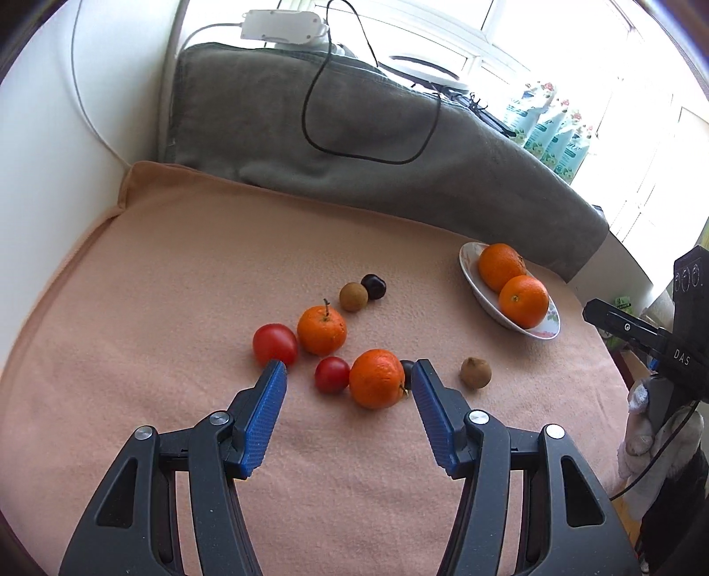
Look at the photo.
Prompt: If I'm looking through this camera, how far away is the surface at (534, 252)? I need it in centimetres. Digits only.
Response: 44.3

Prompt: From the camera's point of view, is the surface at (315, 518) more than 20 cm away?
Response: no

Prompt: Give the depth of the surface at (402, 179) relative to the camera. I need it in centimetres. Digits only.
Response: 31.9

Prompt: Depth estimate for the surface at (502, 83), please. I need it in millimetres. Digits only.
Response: 435

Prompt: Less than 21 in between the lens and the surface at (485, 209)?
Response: yes

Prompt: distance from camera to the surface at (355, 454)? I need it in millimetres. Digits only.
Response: 151

